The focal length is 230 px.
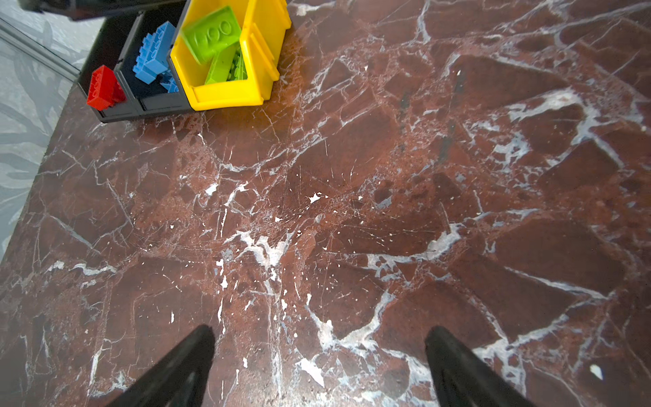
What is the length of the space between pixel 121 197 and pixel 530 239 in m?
0.547

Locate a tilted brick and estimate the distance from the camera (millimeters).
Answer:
(211, 33), 300 millimeters

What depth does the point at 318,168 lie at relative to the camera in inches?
10.62

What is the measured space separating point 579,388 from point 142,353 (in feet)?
1.376

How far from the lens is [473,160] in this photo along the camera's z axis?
21.4 cm

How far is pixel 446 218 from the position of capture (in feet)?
0.683

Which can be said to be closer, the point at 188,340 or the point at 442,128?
the point at 188,340

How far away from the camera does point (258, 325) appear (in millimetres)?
243

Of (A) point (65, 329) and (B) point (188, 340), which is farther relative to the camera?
(A) point (65, 329)

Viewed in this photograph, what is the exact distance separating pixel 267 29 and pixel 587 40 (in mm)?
335

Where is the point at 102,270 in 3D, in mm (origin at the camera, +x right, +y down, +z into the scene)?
(-333, 96, 355)

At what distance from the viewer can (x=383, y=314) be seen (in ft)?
0.672

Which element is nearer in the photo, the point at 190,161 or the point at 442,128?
the point at 442,128

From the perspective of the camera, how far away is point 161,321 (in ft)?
0.948

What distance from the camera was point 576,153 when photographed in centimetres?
18.8

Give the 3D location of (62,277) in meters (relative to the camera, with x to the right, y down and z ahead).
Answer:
(-0.433, 0.115, 0.388)

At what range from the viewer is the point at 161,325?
286mm

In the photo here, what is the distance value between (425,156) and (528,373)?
176 mm
